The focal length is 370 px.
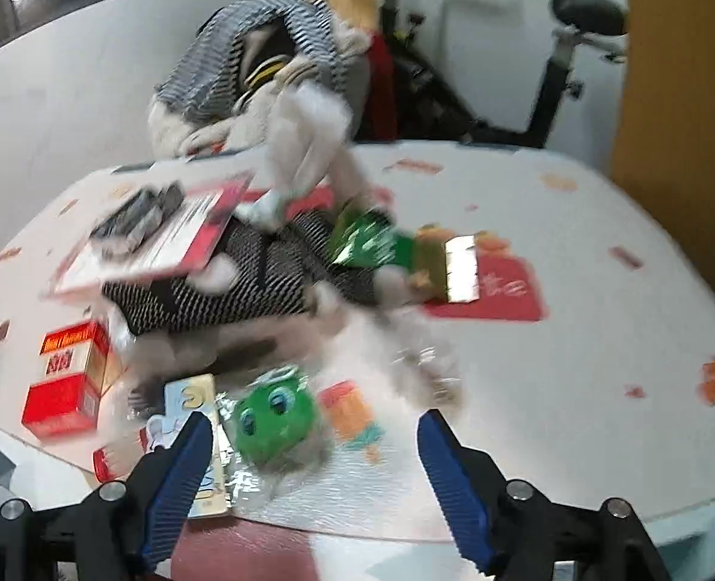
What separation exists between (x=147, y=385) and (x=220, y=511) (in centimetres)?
10.6

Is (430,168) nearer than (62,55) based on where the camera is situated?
Yes

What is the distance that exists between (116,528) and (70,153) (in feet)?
4.147

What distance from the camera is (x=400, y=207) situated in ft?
1.226

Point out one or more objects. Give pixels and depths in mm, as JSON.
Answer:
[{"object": "green frog-face packet", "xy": [274, 415], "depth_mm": 165}, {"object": "white table", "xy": [587, 361], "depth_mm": 211}, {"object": "pink card package", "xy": [165, 233], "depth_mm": 219}, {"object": "black-and-white pouch", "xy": [226, 288], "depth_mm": 187}, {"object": "red box", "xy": [67, 385], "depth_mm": 184}]

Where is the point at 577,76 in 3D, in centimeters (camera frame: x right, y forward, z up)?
(68.9, 84.5, 66.7)

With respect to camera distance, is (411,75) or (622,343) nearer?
(622,343)

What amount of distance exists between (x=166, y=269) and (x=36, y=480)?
18.0cm

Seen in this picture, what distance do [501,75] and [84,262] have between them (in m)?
1.316

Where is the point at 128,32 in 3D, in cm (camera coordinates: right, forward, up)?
(-67.3, 78.1, 84.0)

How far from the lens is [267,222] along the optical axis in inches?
12.09

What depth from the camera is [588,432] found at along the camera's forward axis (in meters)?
0.172

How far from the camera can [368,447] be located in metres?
0.180

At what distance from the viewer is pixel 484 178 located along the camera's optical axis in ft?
1.410

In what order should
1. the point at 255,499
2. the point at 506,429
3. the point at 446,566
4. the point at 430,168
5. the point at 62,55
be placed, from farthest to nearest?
the point at 62,55 → the point at 430,168 → the point at 506,429 → the point at 255,499 → the point at 446,566

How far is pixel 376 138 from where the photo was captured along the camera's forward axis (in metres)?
0.965

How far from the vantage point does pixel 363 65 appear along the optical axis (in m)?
0.793

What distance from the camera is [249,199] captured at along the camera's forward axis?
1.374 feet
